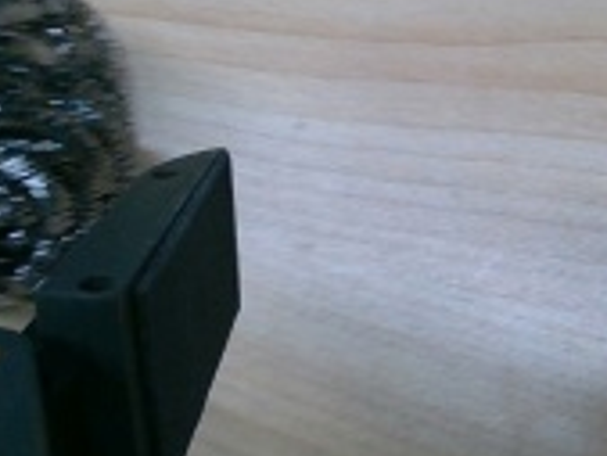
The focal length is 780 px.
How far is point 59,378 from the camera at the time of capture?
0.072 meters

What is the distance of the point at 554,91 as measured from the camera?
150mm

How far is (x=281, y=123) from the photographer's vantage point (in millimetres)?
157

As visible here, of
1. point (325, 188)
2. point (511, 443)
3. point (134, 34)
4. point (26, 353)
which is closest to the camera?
point (26, 353)

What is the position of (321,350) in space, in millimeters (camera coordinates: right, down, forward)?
(4, 21, 135)

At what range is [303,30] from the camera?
167 millimetres

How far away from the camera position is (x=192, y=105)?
0.163 m

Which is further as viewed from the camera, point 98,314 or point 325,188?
point 325,188

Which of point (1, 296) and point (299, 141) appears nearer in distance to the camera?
point (1, 296)

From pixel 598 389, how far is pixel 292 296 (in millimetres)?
54

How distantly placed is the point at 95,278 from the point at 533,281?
86mm

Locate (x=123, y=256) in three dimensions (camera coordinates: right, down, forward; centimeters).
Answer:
(-1.6, 0.3, 7.5)

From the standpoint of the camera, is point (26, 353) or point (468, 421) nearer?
point (26, 353)

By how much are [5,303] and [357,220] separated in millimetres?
60

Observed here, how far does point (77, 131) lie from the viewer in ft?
0.398

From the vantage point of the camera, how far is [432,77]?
0.513 feet

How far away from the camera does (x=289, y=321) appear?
138 mm

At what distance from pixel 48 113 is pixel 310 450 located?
6.6 centimetres

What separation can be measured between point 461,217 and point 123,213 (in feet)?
0.245

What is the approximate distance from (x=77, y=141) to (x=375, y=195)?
0.177 ft

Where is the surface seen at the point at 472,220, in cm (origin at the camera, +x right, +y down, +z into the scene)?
(3.1, -0.1, 14.1)

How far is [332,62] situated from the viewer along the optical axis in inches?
6.38

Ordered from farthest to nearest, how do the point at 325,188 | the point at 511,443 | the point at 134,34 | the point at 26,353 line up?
the point at 134,34
the point at 325,188
the point at 511,443
the point at 26,353
